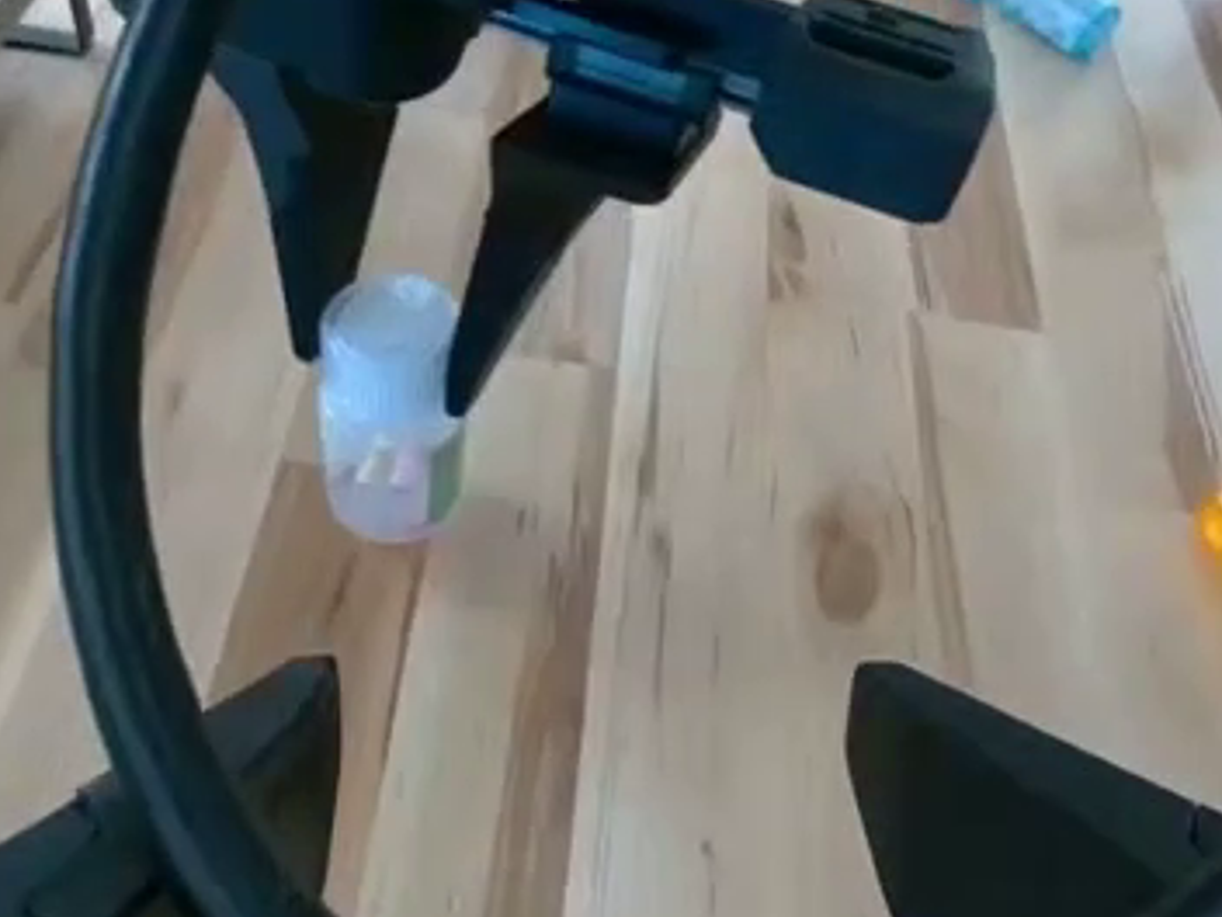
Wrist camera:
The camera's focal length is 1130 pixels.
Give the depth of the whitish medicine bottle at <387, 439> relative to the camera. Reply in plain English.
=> In camera coordinates, the whitish medicine bottle at <387, 439> has a depth of 250mm.
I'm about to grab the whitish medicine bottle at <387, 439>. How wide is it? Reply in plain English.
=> The physical width of the whitish medicine bottle at <387, 439> comes out to 30mm.
